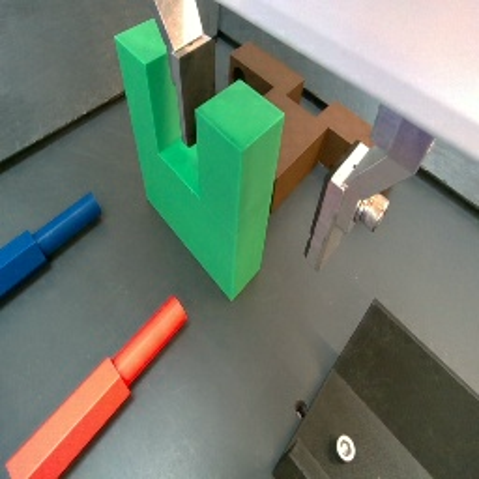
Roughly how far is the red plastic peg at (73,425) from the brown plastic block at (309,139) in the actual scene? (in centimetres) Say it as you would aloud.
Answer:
Twenty-two centimetres
